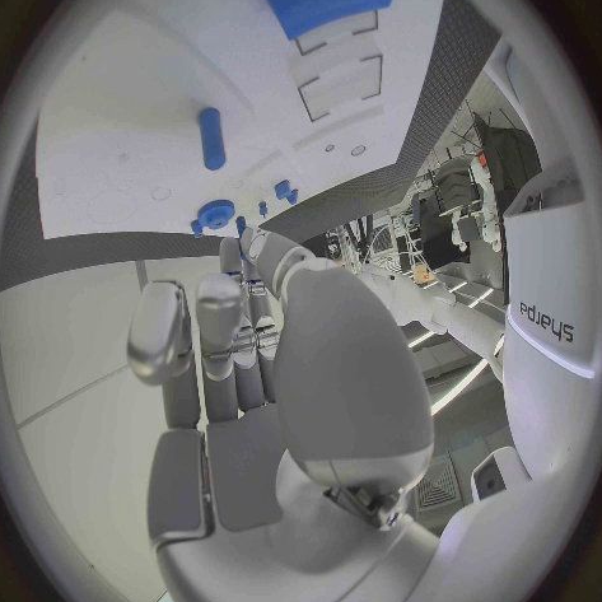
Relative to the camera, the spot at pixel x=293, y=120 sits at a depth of 134 millimetres.
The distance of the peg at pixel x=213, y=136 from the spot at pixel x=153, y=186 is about 108 millimetres.
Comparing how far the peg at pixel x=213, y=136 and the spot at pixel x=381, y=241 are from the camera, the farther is the spot at pixel x=381, y=241.
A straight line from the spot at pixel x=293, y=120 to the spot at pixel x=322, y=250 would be 1724 millimetres long.
